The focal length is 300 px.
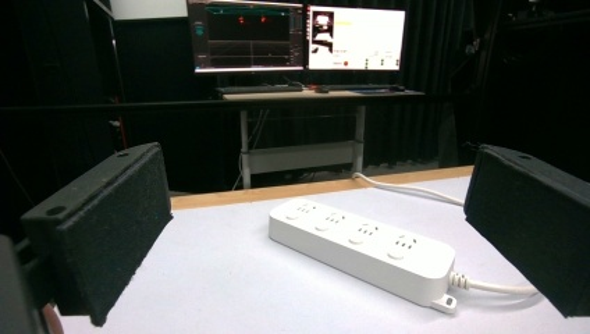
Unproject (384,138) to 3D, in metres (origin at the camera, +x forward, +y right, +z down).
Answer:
(2.822, 0.837, -0.269)

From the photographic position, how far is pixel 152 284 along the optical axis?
30.1 cm

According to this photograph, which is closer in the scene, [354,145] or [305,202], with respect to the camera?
[305,202]

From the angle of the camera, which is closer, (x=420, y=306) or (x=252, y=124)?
(x=420, y=306)

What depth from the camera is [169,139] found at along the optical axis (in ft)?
6.561

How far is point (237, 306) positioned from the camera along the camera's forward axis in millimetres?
273

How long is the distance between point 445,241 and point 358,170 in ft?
5.781

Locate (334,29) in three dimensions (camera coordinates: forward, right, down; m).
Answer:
(1.765, 0.232, -0.805)

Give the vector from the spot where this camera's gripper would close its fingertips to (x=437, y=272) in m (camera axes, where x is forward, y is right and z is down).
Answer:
(0.159, 0.118, 0.093)

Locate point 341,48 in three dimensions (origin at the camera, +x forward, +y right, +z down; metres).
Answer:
(1.805, 0.278, -0.714)

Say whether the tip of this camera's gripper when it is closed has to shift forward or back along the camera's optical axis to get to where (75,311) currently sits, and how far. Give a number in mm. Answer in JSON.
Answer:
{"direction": "back", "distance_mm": 51}

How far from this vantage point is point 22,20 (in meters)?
1.117

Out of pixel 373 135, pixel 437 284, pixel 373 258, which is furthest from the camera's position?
pixel 373 135

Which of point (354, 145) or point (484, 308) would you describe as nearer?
point (484, 308)

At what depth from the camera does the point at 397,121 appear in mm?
2792

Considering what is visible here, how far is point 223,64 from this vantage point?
1.642m

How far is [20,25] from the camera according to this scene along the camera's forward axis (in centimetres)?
101.7

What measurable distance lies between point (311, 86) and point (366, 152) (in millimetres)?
1224

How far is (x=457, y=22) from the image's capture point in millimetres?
2535

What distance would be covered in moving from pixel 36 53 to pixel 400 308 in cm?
152.5

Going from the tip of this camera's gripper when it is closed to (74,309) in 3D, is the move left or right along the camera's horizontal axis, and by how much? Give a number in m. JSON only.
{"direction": "left", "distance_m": 0.055}

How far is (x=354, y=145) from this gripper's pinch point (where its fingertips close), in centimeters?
201.9

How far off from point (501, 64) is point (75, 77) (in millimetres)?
1790

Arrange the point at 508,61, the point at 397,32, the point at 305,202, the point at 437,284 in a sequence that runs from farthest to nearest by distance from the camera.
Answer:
the point at 397,32, the point at 508,61, the point at 305,202, the point at 437,284

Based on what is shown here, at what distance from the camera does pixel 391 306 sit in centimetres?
27.2

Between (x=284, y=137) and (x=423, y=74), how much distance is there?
1354 millimetres

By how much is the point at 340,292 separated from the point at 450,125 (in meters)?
1.477
